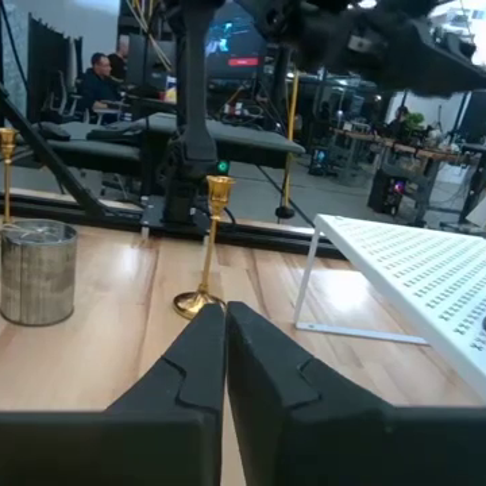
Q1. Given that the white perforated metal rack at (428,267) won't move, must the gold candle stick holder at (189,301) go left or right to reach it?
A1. Right

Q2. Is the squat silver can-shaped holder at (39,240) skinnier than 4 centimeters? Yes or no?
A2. No

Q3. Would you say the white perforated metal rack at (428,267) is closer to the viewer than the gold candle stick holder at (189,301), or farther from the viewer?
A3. Closer

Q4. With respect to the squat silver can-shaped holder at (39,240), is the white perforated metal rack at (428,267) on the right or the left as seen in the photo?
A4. Right

